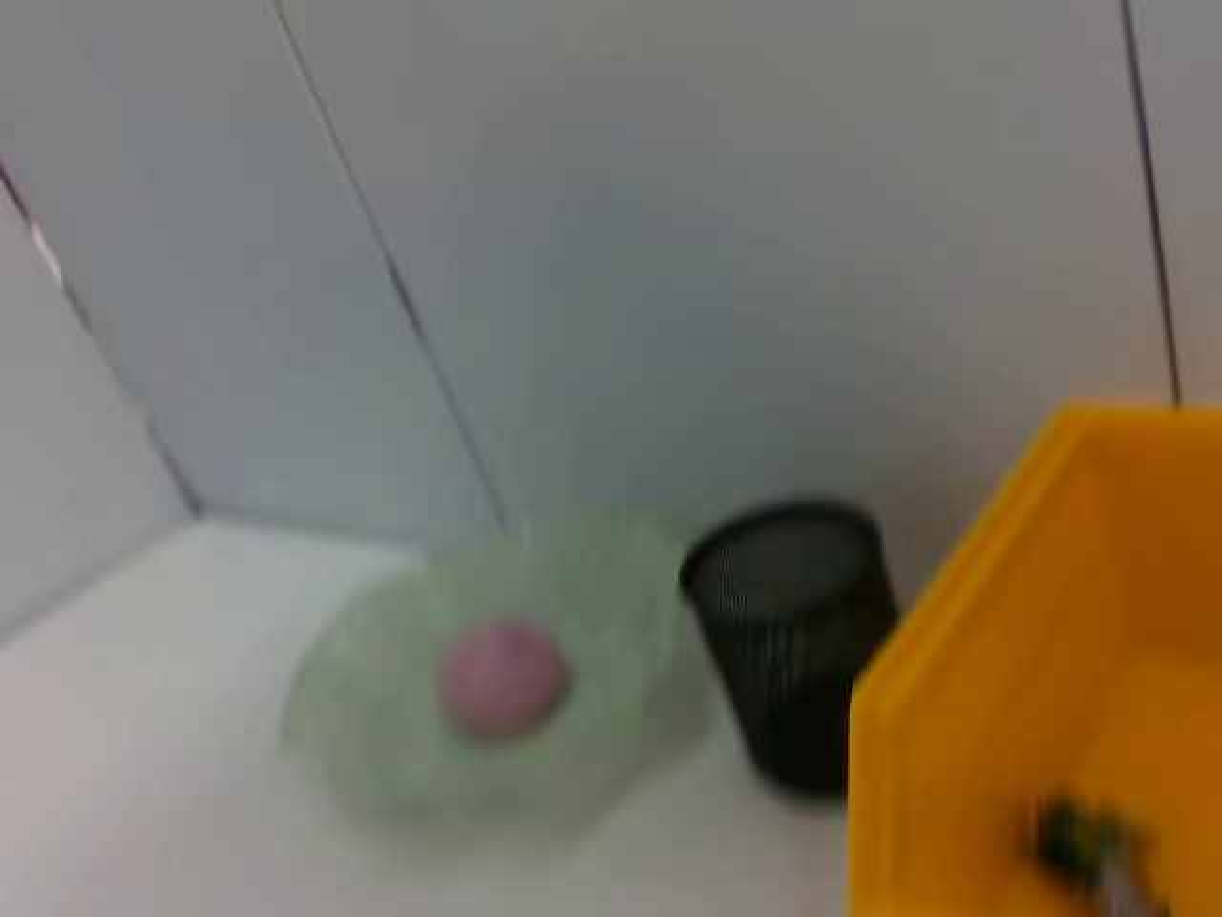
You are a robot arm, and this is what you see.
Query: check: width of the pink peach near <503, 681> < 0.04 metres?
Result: no
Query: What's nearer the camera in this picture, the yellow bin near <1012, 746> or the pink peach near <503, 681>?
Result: the yellow bin
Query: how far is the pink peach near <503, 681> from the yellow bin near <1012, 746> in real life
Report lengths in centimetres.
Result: approximately 24.5 centimetres
